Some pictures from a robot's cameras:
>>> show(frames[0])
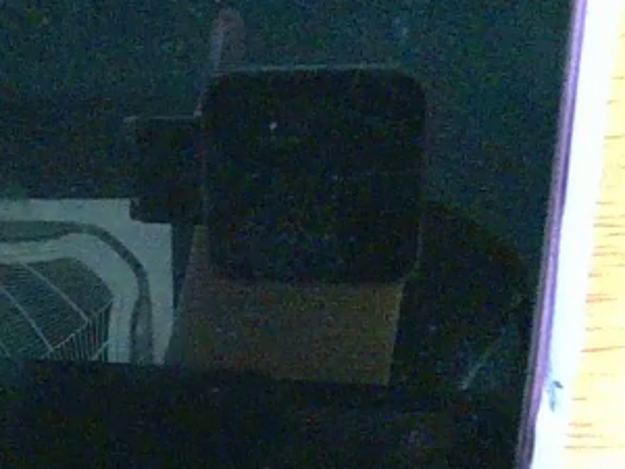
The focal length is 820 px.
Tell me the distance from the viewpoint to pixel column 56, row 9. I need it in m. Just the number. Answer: 0.081
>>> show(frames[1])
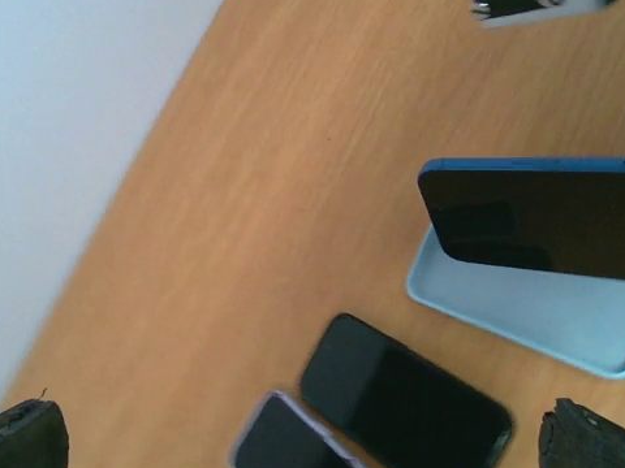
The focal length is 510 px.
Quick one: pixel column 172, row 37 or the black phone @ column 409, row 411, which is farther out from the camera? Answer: pixel column 172, row 37
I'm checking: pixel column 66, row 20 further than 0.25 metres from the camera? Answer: Yes
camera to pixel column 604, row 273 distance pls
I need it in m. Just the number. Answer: 0.246
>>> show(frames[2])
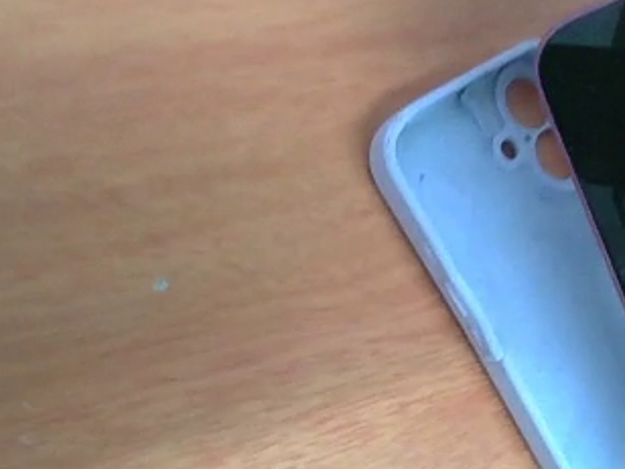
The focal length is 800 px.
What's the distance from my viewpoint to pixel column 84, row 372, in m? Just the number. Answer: 0.178
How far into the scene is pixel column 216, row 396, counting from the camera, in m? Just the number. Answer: 0.187
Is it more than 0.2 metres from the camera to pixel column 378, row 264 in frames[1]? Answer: Yes
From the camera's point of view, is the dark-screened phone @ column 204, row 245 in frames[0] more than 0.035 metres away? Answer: Yes
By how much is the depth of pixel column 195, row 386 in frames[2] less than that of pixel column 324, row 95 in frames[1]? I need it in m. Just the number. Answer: 0.315
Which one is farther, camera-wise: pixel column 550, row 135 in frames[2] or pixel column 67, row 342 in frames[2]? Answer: pixel column 550, row 135 in frames[2]
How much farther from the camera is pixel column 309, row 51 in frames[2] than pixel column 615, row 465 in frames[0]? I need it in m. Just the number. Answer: 0.115
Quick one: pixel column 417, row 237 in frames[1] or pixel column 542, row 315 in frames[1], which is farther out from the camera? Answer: pixel column 417, row 237 in frames[1]
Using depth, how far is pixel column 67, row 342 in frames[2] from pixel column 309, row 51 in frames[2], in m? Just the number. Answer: 0.095
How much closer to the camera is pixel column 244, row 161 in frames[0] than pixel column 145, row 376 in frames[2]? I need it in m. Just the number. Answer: 0.099
